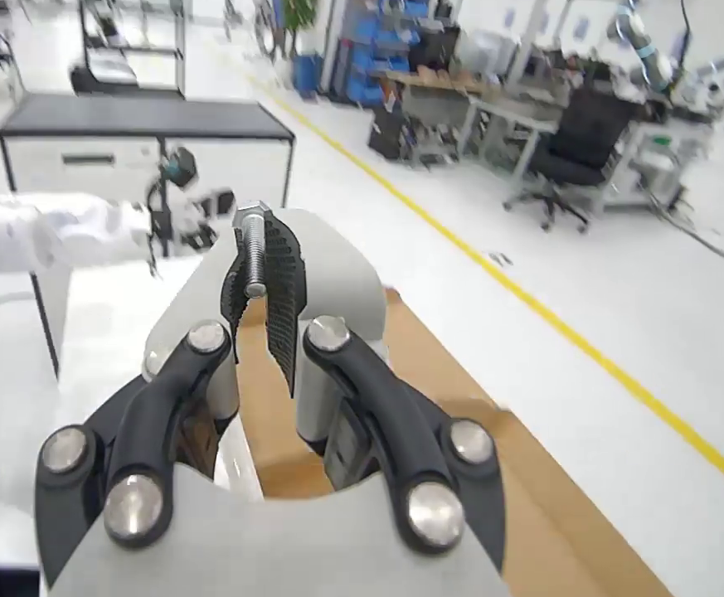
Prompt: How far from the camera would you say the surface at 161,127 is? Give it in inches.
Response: 36.4

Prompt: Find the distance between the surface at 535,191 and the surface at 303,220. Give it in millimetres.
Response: 3937

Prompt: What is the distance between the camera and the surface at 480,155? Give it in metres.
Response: 4.672

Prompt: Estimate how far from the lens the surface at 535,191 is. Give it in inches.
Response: 143.2

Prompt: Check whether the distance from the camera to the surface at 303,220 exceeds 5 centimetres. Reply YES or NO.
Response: YES

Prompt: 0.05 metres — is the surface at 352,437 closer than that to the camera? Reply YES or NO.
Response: NO

